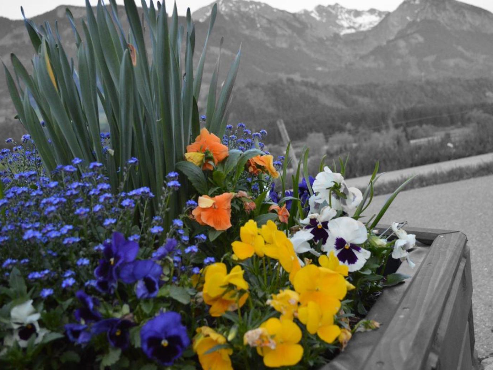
**Question:** Estimate the camera's range to the tall green foliage near column 119, row 91.
**Answer:** ~91.9 centimetres

